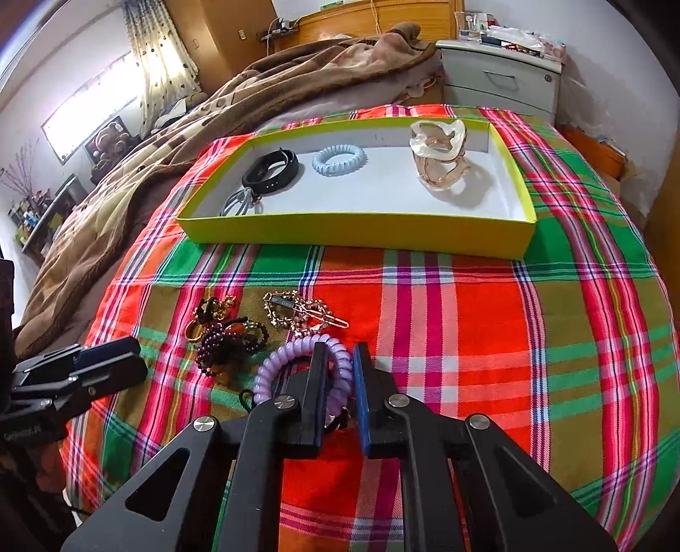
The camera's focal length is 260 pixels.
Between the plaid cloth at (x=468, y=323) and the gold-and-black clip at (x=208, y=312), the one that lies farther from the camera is the gold-and-black clip.
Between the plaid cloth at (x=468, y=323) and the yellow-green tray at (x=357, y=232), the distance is 8.4 centimetres.
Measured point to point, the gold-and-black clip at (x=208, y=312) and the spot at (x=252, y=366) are 5.1 centimetres apart.
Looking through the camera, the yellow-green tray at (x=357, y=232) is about 15.7 centimetres away.
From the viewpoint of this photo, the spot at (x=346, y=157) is 24.4 centimetres away.
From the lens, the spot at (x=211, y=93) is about 163.9 centimetres away.
